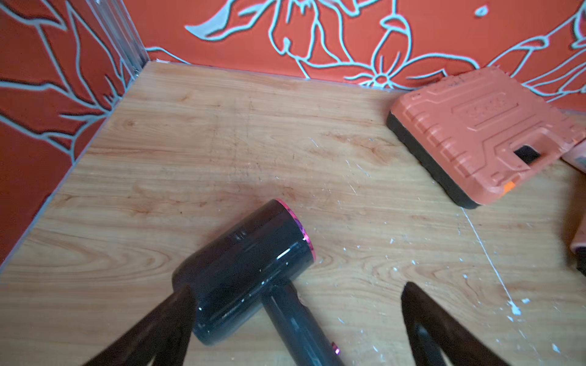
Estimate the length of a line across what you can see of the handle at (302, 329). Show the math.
Physical span ≈ 3.0 cm
Edge pixels: (284, 343), (315, 320)
Span in pixels = √((315 - 284)² + (343 - 320)²) = 39 px
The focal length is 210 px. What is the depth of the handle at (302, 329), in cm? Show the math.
Distance = focal length × physical span / span in pixels = 210 × 3.0 / 39 = 16.2 cm
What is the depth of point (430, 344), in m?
0.070
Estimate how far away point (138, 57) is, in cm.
38.3
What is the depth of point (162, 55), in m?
0.403
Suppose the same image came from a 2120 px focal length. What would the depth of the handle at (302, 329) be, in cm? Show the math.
Distance = focal length × physical span / span in pixels = 2120 × 3.0 / 39 = 163.1 cm
